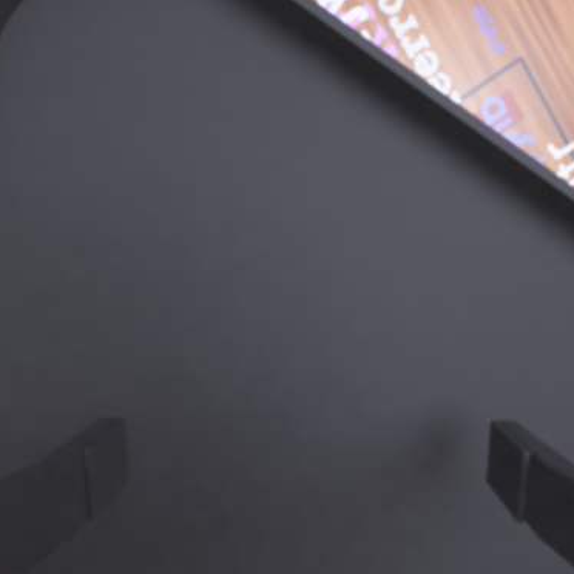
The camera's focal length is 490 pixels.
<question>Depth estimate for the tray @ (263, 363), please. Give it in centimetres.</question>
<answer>Maybe 16.5 cm.</answer>
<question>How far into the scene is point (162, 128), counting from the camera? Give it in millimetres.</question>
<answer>Estimated at 161 mm.</answer>
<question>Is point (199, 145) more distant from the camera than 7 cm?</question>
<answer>Yes</answer>
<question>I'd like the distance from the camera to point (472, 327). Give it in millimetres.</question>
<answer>About 163 mm.</answer>
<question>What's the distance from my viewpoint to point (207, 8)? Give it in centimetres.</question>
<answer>Roughly 15.9 cm.</answer>
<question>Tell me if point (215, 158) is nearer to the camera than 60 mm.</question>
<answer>No</answer>
